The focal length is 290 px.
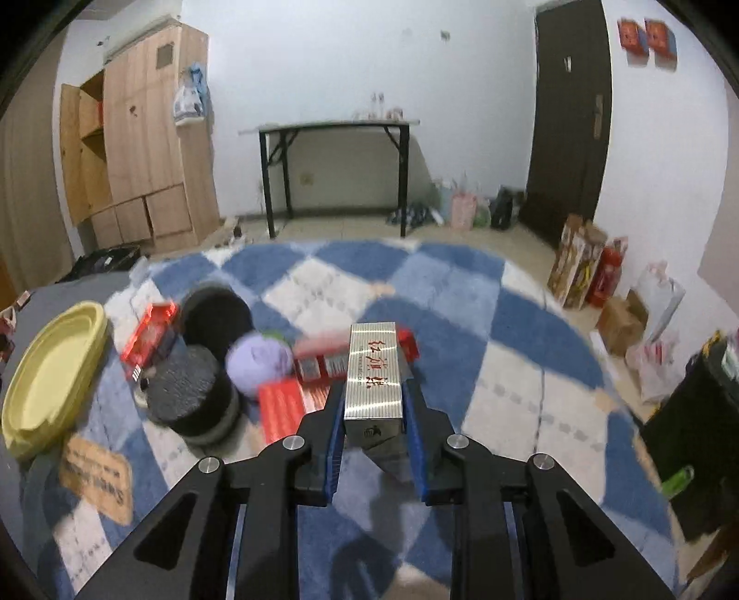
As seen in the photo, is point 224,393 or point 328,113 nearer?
point 224,393

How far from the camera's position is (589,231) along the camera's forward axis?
1022 mm

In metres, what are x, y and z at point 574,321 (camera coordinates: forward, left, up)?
(1.116, -0.961, -0.047)

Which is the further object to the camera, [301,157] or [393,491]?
[301,157]

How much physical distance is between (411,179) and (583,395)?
82.02 inches

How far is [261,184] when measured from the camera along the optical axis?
1909 millimetres

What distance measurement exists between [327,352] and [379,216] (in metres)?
2.001

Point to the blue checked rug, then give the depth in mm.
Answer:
(462, 323), 313 mm

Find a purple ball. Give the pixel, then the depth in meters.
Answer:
(258, 360), 0.238 meters

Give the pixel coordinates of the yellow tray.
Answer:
[51,369]

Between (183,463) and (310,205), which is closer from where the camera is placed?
(183,463)

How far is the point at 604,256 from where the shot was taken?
103.9 cm

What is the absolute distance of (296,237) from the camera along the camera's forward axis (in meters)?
1.764

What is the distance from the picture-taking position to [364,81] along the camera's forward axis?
1.496 meters

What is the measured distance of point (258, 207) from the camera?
201.6cm

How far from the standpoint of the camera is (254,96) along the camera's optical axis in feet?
4.842

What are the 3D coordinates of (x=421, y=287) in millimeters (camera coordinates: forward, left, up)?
(378, -66, 32)

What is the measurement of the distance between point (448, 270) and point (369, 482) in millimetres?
304

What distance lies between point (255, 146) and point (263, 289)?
192.0 cm

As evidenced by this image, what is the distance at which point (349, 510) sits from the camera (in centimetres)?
17.4
